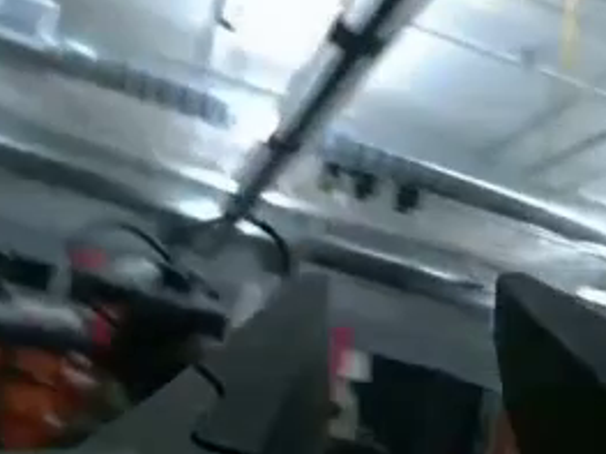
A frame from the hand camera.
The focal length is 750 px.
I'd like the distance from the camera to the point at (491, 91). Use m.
Maybe 3.433 metres.
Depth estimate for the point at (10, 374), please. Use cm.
It's about 265.4 centimetres away.
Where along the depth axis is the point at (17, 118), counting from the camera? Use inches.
About 191.0 inches.
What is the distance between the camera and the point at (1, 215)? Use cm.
Approximately 483.3 centimetres.
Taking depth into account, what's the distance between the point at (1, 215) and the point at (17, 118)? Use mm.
It's about 629 millimetres.
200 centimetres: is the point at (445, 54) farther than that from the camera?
yes
